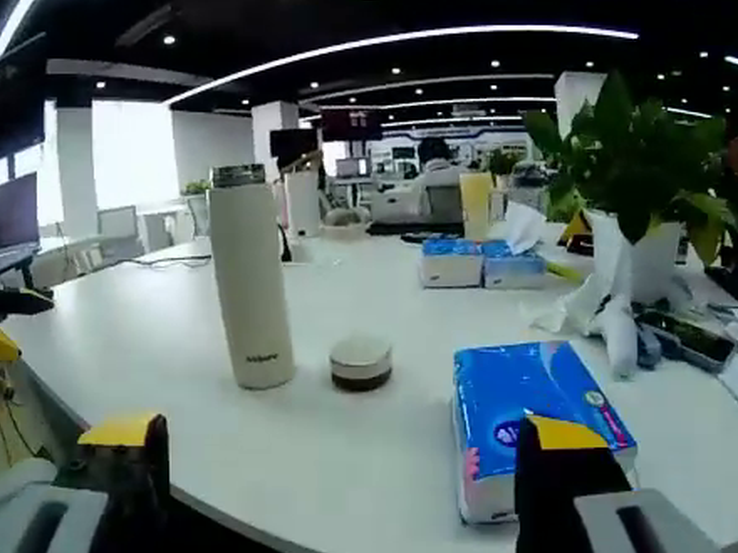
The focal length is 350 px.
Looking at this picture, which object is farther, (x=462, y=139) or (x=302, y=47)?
(x=462, y=139)

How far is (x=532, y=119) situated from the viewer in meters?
0.44

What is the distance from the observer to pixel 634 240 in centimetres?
35.5

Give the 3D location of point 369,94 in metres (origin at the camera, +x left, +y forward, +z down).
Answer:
(-0.065, 5.627, -3.183)

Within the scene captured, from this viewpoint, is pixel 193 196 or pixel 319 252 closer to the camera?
pixel 319 252

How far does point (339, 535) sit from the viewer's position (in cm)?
17.4

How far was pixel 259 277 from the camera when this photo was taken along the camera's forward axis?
0.991 feet

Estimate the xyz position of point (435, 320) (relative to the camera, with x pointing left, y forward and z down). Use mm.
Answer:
(-89, 465, 59)

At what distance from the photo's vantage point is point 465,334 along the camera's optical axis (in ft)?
1.38

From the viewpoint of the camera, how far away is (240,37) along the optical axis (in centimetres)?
346.7

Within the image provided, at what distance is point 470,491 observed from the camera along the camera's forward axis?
15.5 centimetres

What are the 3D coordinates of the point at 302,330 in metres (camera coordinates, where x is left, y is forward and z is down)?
(0.087, 0.461, 0.073)

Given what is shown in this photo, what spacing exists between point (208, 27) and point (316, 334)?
169.14 inches

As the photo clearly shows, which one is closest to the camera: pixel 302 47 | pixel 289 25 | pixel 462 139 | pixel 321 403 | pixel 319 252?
pixel 321 403

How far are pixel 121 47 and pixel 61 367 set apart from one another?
4594 millimetres

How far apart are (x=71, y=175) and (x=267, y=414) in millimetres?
5285

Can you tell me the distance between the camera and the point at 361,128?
3.27 meters

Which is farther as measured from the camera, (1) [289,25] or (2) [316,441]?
(1) [289,25]

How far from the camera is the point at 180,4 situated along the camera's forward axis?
235.2 centimetres

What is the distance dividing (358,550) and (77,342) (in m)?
0.51

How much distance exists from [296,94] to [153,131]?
8.732ft

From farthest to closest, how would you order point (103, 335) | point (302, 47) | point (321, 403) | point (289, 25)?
1. point (302, 47)
2. point (289, 25)
3. point (103, 335)
4. point (321, 403)

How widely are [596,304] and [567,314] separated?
49 millimetres
